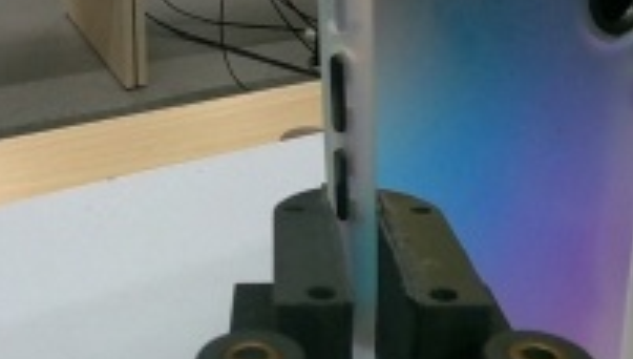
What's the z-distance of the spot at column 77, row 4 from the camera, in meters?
about 2.108 meters

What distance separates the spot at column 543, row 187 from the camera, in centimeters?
about 13.8 centimeters

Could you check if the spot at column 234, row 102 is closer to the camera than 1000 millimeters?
yes

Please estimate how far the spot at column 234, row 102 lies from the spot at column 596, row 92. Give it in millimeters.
about 423 millimeters

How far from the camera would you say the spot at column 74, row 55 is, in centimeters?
about 204.5 centimeters

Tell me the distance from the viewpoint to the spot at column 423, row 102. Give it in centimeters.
about 12.1 centimeters

